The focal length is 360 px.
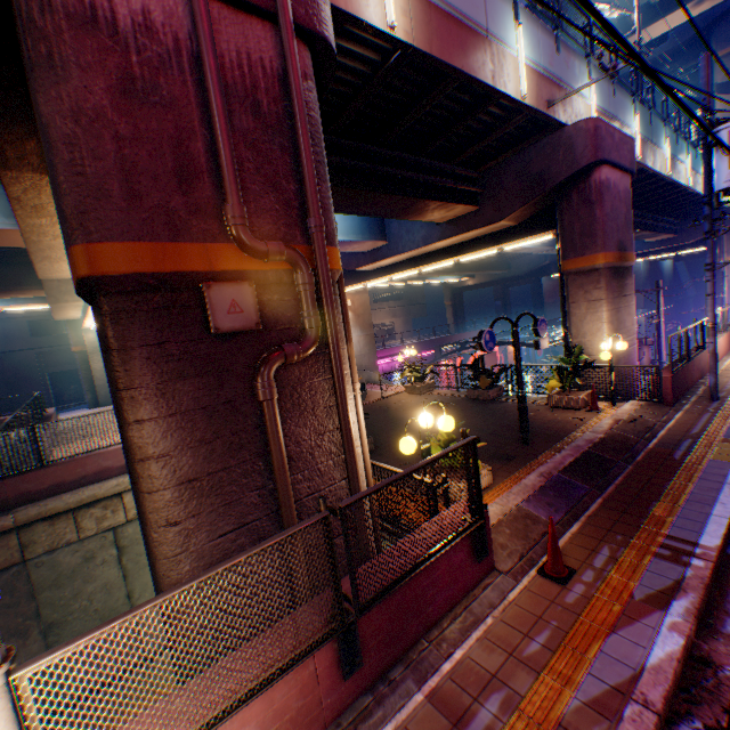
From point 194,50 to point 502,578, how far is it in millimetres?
7806

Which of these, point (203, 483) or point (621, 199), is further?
point (621, 199)

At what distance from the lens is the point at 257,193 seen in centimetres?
463

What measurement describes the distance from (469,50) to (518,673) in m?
11.8

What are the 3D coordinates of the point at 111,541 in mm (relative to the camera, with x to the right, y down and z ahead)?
(-7822, 5432, 11250)

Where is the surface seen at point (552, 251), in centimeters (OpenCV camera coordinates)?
(1698, -1027, 3303)

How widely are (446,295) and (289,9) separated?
53881 mm

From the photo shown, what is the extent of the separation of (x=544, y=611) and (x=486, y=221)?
44.3 ft

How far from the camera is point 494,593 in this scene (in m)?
5.01

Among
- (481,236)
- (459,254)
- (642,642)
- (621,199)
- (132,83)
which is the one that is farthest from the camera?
(459,254)

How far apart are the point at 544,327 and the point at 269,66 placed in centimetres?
875

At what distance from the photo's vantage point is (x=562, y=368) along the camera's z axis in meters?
11.6

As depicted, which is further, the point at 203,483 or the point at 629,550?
the point at 629,550

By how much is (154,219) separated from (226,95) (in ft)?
6.05

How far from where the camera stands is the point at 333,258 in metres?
5.42

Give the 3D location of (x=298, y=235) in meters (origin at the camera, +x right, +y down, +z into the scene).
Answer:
(-0.91, -1.77, 5.00)

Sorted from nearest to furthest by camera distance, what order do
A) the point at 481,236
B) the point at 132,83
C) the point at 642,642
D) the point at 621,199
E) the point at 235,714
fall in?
1. the point at 235,714
2. the point at 132,83
3. the point at 642,642
4. the point at 621,199
5. the point at 481,236

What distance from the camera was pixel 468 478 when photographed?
504cm

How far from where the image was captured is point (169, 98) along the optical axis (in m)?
4.01

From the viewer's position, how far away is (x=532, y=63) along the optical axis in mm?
10461

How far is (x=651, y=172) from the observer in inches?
724

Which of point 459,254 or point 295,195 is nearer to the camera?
point 295,195

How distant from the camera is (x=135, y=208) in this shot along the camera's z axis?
3.81m
